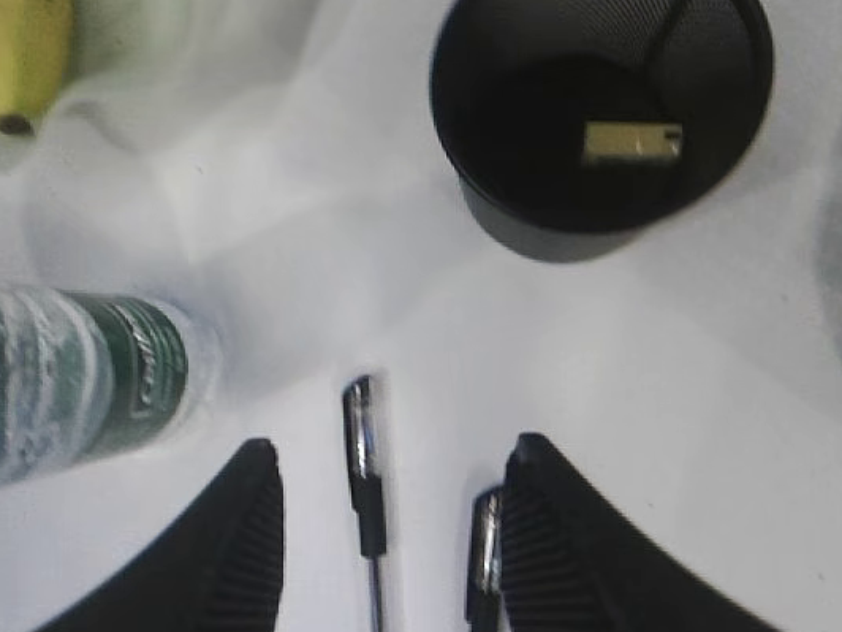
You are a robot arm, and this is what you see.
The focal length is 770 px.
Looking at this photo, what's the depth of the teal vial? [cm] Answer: Teal vial not visible
Figure out if the end effector must move up or down in its own image frame to point at the pens at (369, 494). Answer: Down
Should the hand be moved left or right to match up with the bottle at (43, 380)? Answer: Left
Compute the displacement from the fingertips to the banana at (16, 24) in the end-effector frame. [cm] Answer: Left: 13.1 centimetres, up: 4.5 centimetres, forward: 20.5 centimetres
